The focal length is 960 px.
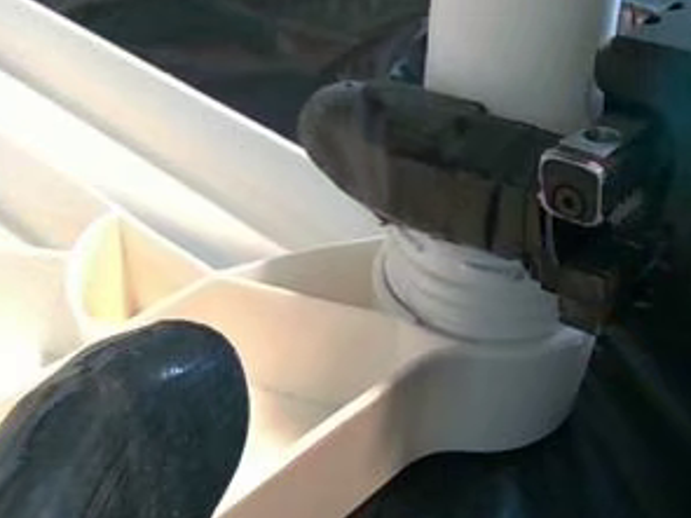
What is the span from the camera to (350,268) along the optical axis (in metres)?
0.219

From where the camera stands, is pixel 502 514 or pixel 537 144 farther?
pixel 502 514

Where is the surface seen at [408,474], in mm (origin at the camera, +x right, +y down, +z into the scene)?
(15, 48, 215)

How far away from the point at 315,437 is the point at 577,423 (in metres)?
0.078

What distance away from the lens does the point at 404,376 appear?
19.4 cm

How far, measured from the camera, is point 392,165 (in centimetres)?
18.5

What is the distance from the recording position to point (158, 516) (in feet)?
0.265

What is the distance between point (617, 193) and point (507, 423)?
0.254ft

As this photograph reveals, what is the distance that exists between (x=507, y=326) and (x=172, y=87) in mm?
131

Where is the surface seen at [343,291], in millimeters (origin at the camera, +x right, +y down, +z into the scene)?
(0, 7, 219)

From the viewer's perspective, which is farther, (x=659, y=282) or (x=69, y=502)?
(x=659, y=282)

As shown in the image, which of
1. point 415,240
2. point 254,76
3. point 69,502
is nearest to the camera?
point 69,502

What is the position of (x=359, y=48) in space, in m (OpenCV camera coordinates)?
(0.007, -0.082, 0.376)

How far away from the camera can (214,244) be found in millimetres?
266

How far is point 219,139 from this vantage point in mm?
269

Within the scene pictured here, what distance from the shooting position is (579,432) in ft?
0.733

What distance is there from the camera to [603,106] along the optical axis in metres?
0.184

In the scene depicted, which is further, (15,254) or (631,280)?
(15,254)

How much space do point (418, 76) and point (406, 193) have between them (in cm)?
3.6

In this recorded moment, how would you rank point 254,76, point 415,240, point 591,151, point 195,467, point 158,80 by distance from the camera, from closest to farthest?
point 195,467
point 591,151
point 415,240
point 158,80
point 254,76

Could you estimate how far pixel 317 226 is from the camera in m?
0.252

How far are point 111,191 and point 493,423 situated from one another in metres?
0.131

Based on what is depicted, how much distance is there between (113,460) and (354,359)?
0.453 feet
